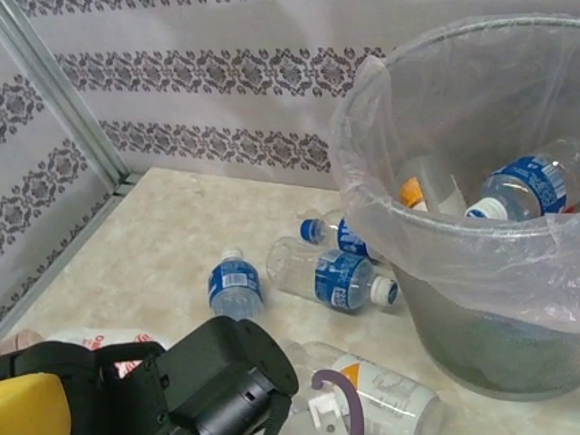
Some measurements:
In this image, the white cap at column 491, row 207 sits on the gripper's right.
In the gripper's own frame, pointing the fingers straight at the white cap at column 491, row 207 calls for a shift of 14.0 centimetres right and 13.0 centimetres down.
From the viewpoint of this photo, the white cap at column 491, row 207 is 45.2 centimetres away.
